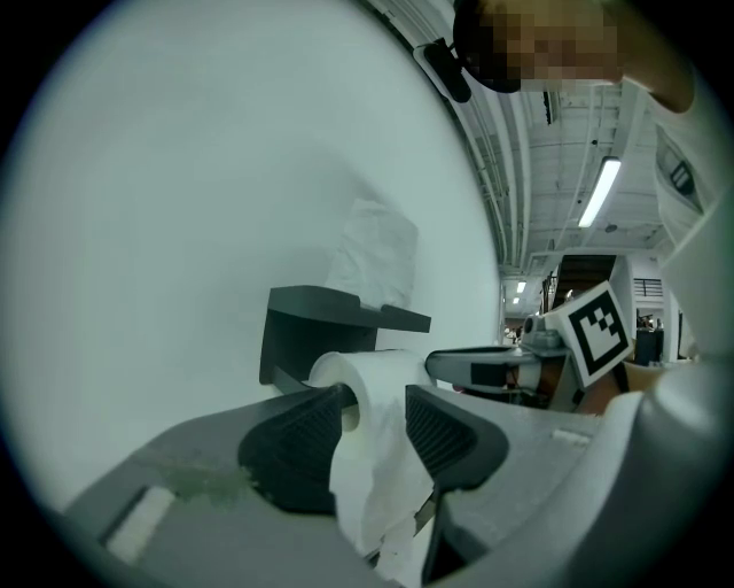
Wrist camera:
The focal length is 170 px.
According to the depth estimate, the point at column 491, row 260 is 193.2 cm from the camera.
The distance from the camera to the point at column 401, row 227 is 16.5 cm.
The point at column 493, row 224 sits 200.6 cm from the camera.
